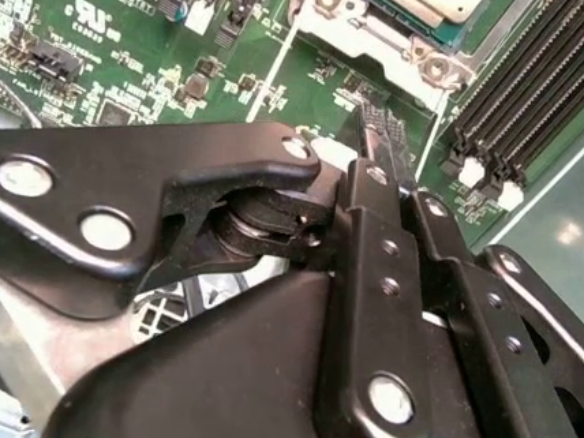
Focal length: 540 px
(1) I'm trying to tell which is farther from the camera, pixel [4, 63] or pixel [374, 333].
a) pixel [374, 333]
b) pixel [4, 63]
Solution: b) pixel [4, 63]
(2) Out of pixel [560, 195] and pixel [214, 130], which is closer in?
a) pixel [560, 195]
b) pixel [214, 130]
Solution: b) pixel [214, 130]
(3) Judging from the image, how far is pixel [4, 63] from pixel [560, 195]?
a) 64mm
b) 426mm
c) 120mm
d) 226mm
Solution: d) 226mm
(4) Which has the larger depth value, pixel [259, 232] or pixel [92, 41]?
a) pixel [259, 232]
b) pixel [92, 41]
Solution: b) pixel [92, 41]
